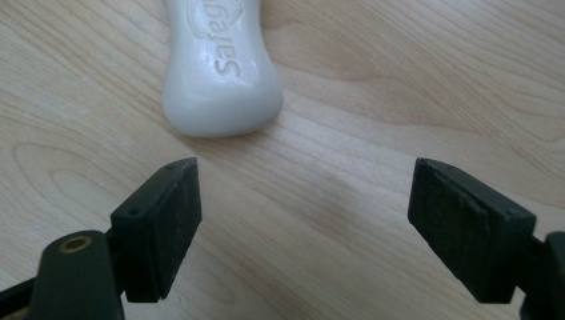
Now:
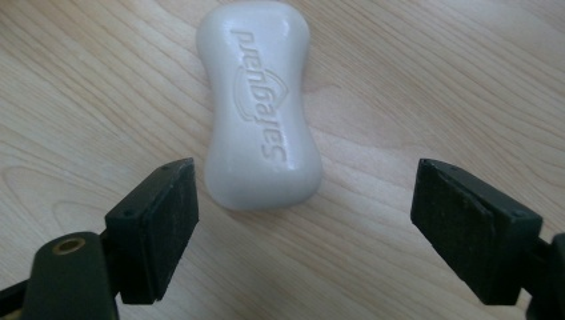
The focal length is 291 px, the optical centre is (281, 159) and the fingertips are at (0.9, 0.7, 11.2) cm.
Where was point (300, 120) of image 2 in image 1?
[256, 39]
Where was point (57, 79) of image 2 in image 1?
[17, 23]
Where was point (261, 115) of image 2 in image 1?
[214, 32]
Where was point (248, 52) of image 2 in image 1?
out of view
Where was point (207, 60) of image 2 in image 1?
out of view
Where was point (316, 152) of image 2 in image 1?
[275, 73]
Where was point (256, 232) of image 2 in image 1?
[222, 168]
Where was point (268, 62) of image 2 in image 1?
out of view
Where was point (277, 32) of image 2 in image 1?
out of view
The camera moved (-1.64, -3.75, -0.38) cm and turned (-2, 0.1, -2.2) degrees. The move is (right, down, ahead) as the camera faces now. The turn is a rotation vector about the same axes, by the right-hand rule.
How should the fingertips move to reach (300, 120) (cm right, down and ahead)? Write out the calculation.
In image 1: (256, 39)
Lens distortion: small
Without the rotation = (256, 39) rotated by (2, -0.1, 2.2) degrees = (260, 26)
Disparity in y = 26 - 120 = -94 px
Pixels from centre = 26 - 159 = -133 px
Depth = (focal length * move down - pixels from centre * move ahead) / disparity = (291 * (-3.75) - (-133) * (-0.38)) / (-94) = (-1091.25 - 50.54) / (-94) = -1141.79 / (-94) = 12.1 cm
Right of the camera = (x - centre x) * depth / focal length = (300 - 281) * 12.1 / 291 = 0.8 cm
Down from the camera = (y - centre y) * depth / focal length = (120 - 159) * 12.1 / 291 = -1.6 cm
From the fingertips = (right, down, depth) - fingertips = (0.8, -1.6, 12.1) - (0.9, 0.7, 11.2) = (-0.1, -2.3, 0.9) cm
Between the fingers? no
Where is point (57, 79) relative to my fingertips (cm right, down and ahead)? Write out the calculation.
In image 1: (17, 23)
Lens distortion: small
Without the rotation = (17, 23) rotated by (2, -0.1, 2.2) degrees = (17, 0)
Disparity in y = 0 - 79 = -79 px
Pixels from centre = 0 - 159 = -159 px
Depth = (focal length * move down - pixels from centre * move ahead) / disparity = (291 * (-3.75) - (-159) * (-0.38)) / (-79) = (-1091.25 - 60.42) / (-79) = -1151.67 / (-79) = 14.6 cm
Right of the camera: about -11.4 cm
Down from the camera: about -4.1 cm
From the fingertips = (right, down, depth) - fingertips = (-11.4, -4.1, 14.6) - (0.9, 0.7, 11.2) = (-12.3, -4.8, 3.4) cm
Between the fingers? no
